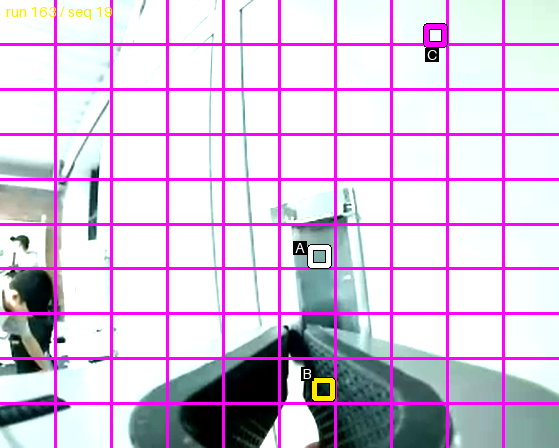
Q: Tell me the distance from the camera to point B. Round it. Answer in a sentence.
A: The depth at point B is 9 cm.
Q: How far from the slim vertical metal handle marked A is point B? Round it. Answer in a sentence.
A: In the real scene, point B and the slim vertical metal handle marked A are separated by 5 cm, point to point.
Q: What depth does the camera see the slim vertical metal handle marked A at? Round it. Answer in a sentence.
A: The z-distance from the camera to the slim vertical metal handle marked A is 11 cm.
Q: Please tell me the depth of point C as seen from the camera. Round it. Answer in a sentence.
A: Point C appears at a camera distance of 7 cm.
